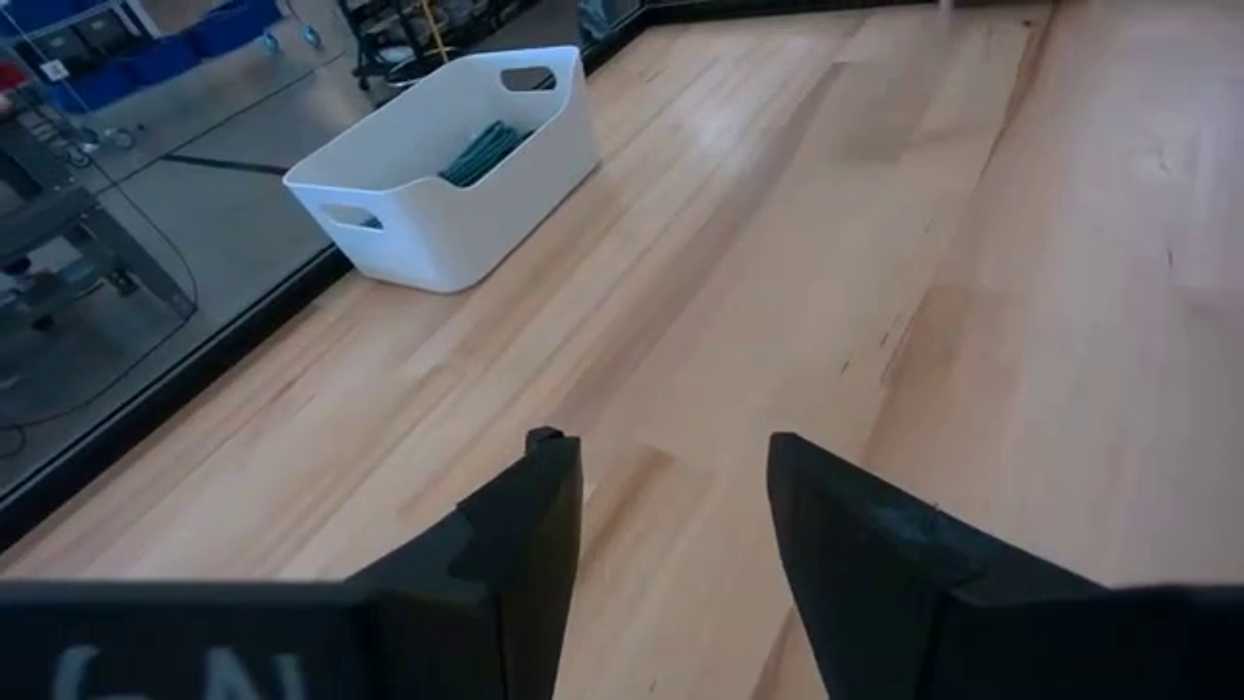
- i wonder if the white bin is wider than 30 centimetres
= No.
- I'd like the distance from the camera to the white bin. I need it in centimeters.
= 38.1
